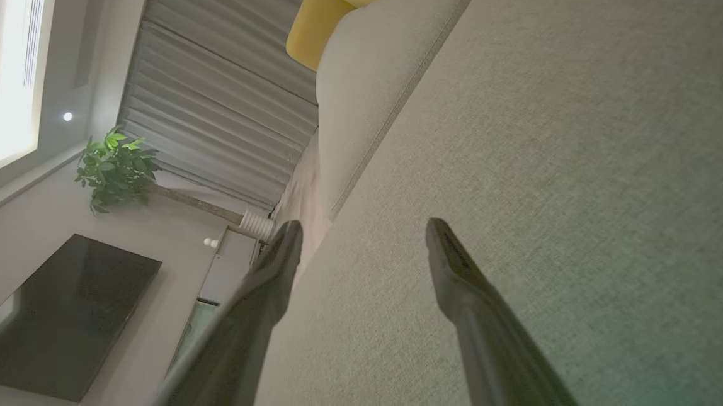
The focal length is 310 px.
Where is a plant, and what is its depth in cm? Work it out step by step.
Pixel: (114, 167)
Edge pixels: (102, 212), (128, 138)
Apparent size = √((128 - 102)² + (212 - 138)²) = 78 px
Real size ≈ 81.4 cm
Distance = focal length × real size / apparent size = 310 × 81.4 / 78 = 323.5 cm
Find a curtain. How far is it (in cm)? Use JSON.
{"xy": [220, 98], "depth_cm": 354.2}
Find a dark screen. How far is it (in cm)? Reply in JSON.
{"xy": [57, 311], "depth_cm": 200.9}
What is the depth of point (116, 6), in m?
2.916
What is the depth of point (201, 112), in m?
3.581
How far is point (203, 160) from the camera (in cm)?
386.3
